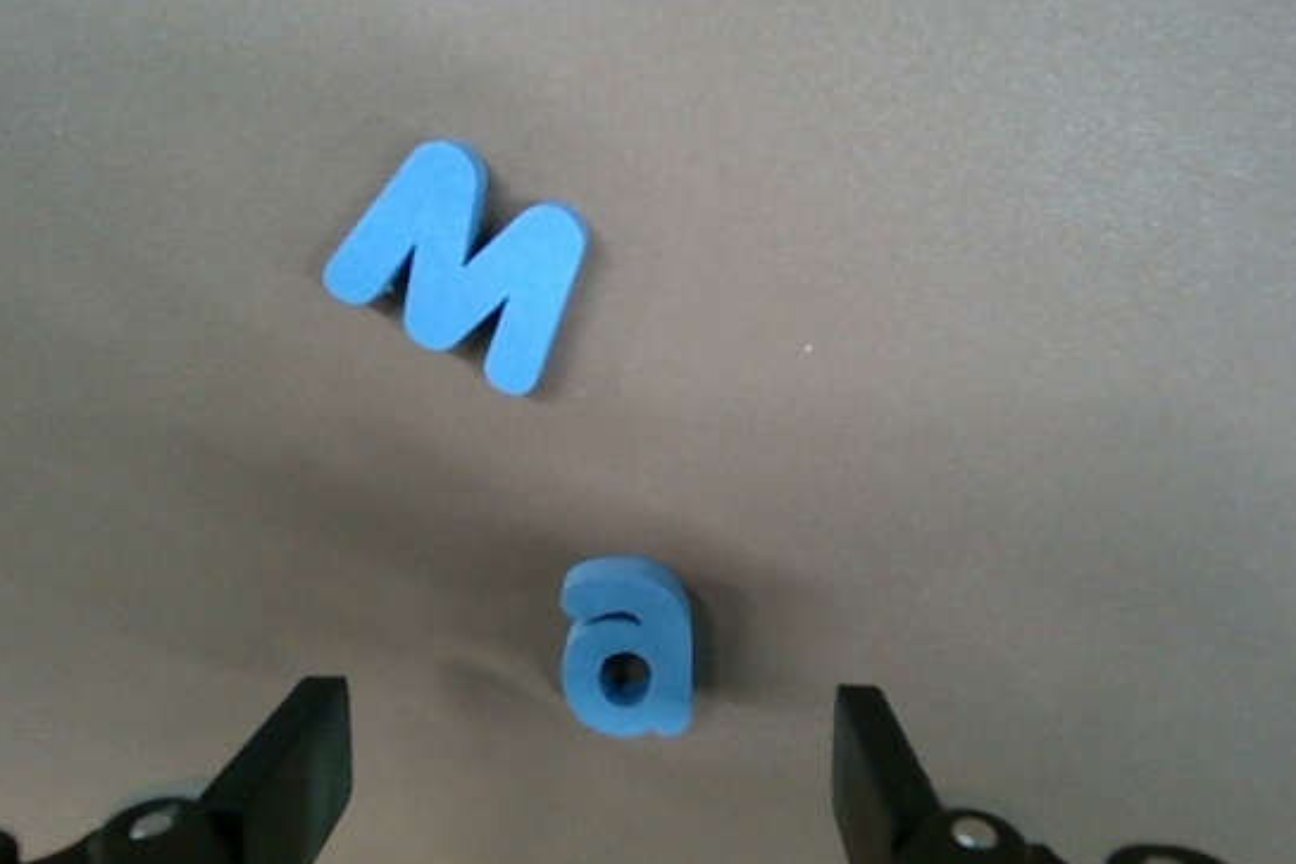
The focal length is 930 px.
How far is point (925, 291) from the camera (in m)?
0.15
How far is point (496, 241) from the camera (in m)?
0.15
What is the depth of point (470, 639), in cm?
17.4
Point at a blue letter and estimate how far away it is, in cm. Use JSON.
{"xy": [422, 217], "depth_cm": 14.6}
